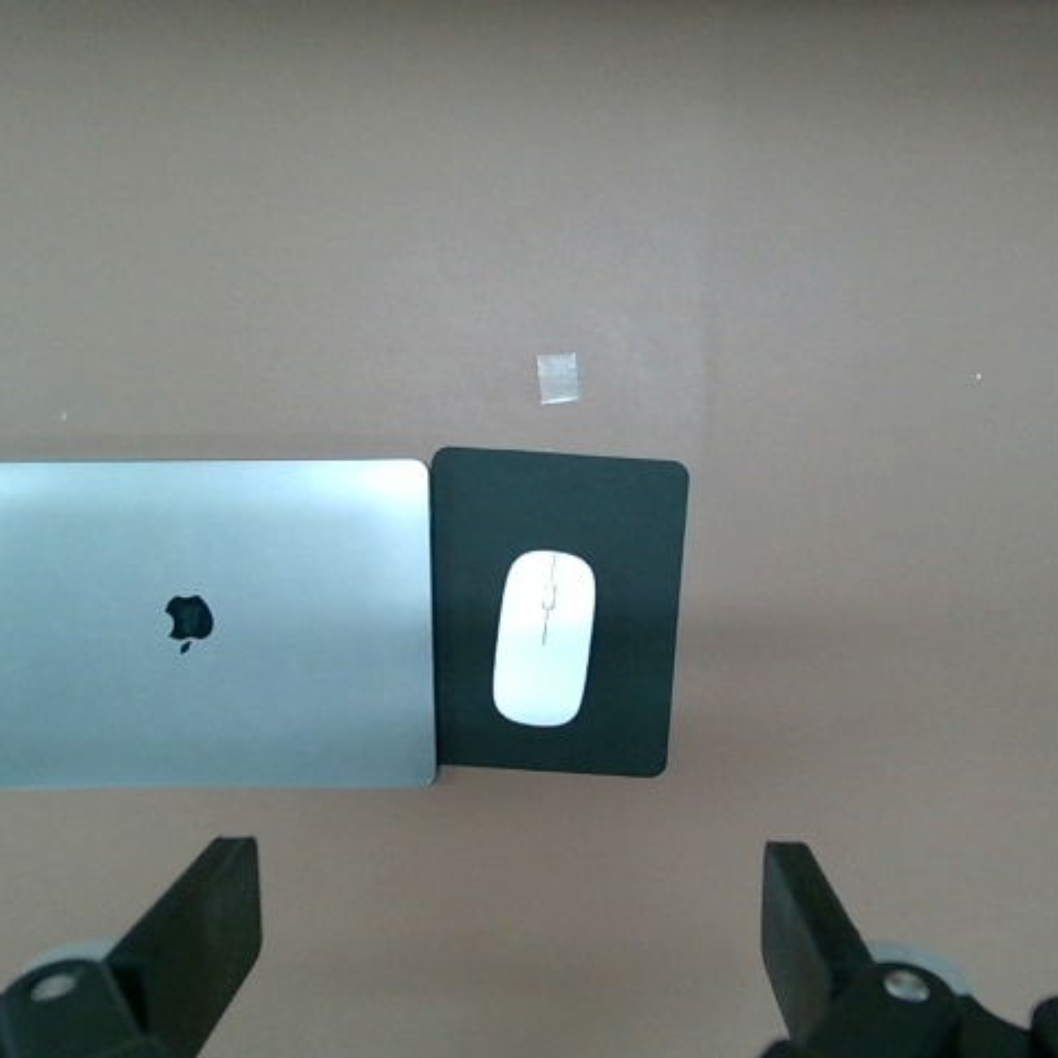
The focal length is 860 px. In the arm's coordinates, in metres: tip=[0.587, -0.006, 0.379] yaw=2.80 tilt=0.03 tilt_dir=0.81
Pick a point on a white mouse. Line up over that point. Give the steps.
White mouse: pixel (547, 596)
Where the gripper would land: (558, 568)
Error right in the picture: about -0.007 m
Error up in the picture: about -0.016 m
Picture right, in the arm's axes = (cos(yaw), sin(yaw)) = (cos(2.80), sin(2.80)) = (-0.942, 0.335)
Picture up, in the arm's axes = (-sin(yaw), cos(yaw)) = (-0.335, -0.942)
Move = error right * picture right + error up * picture up = -0.007 * (-0.942, 0.335) + (-0.016) * (-0.335, -0.942) = (0.012, 0.013) m
Target = tip + move = (0.587, -0.006) + (0.012, 0.013) = (0.599, 0.007) m
Distance to move = sqrt(0.012^2 + 0.013^2) = 0.018 m
Lined up to begin with (within 0.02 m)? 0.018 < 0.02, so yes
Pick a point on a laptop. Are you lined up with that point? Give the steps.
Laptop: pixel (175, 622)
Where the gripper would land: (558, 568)
Error right in the picture: about -0.241 m
Error up in the picture: about -0.029 m
Picture right, in the arm's axes = (cos(yaw), sin(yaw)) = (cos(2.80), sin(2.80)) = (-0.942, 0.335)
Picture up, in the arm's axes = (-sin(yaw), cos(yaw)) = (-0.335, -0.942)
Move = error right * picture right + error up * picture up = -0.241 * (-0.942, 0.335) + (-0.029) * (-0.335, -0.942) = (0.237, -0.053) m
Target = tip + move = (0.587, -0.006) + (0.237, -0.053) = (0.824, -0.059) m
Distance to move = sqrt(0.237^2 + (-0.053)^2) = 0.243 m
Lined up (within 0.02 m)? 0.243 >= 0.02, so no
